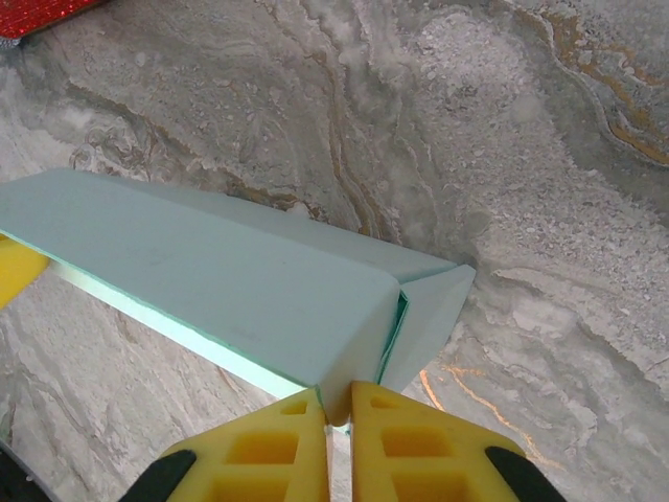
1. Depth to the box at (210, 272), please.
Options: 5.0 centimeters | 7.7 centimeters | 11.8 centimeters | 18.3 centimeters
11.8 centimeters
2. depth from camera for pixel (402, 117)
Options: 20.6 centimeters | 13.9 centimeters
20.6 centimeters
3. Which lies at the greater depth: pixel (64, 70) or pixel (271, 277)?
Options: pixel (271, 277) | pixel (64, 70)
pixel (64, 70)
4. What's the range from the camera to pixel (95, 472)?
Options: 32.0 centimeters | 46.4 centimeters
32.0 centimeters
